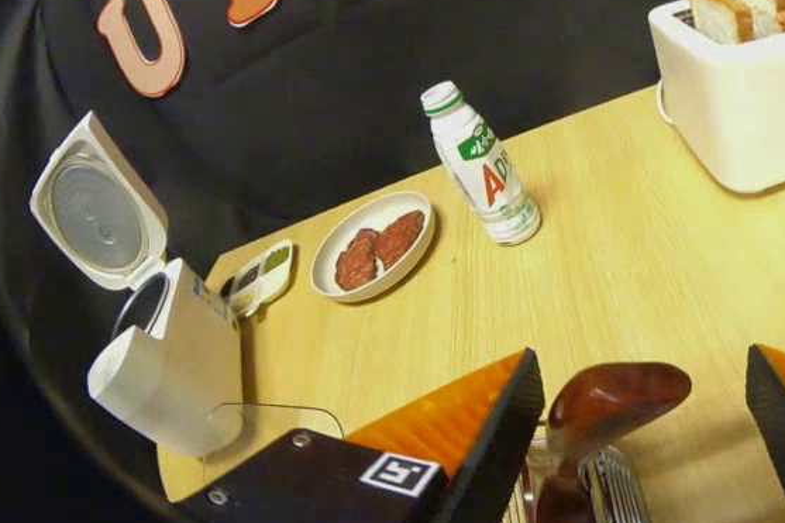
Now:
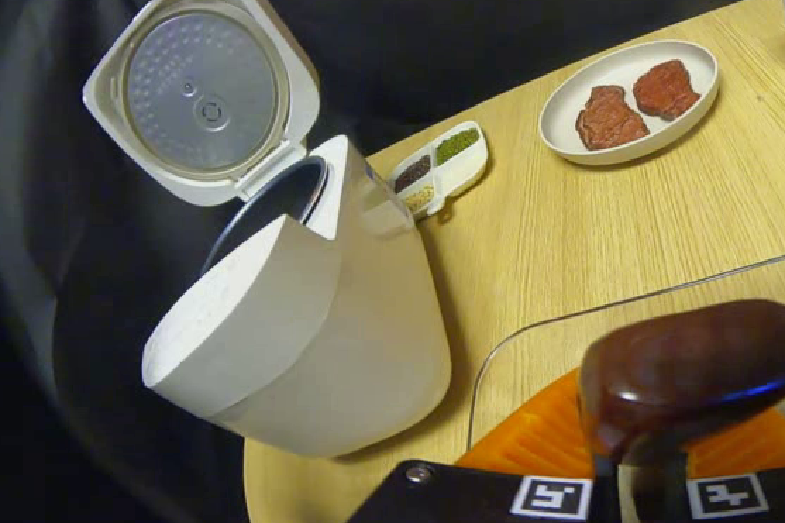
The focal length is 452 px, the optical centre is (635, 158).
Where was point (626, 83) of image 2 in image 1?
[379, 229]
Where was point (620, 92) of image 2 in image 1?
[372, 237]
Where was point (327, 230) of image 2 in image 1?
[159, 334]
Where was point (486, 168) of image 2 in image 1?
[288, 283]
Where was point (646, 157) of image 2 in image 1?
[366, 300]
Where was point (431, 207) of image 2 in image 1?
[249, 310]
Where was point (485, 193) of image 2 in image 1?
[284, 303]
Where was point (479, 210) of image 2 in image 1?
[278, 316]
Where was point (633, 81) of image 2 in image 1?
[384, 227]
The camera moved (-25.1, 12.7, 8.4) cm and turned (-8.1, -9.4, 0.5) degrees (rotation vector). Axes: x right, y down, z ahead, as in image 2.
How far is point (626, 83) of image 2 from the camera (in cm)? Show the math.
Match in image 1: (379, 229)
Lens distortion: too large to triangulate
Estimated depth ~ 53.6 cm
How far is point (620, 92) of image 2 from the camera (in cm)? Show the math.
Match in image 1: (372, 237)
Lens distortion: too large to triangulate
Estimated depth ~ 52.0 cm
